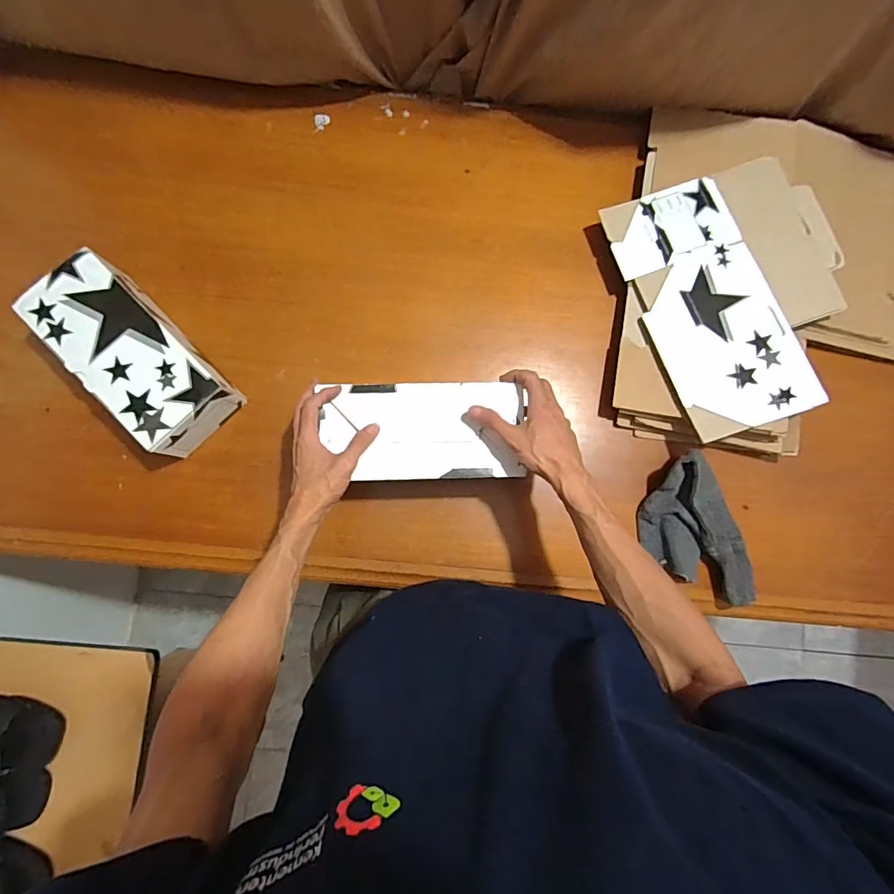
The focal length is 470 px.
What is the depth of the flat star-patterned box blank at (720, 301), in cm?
66.4
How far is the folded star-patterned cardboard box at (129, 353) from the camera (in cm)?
63.4
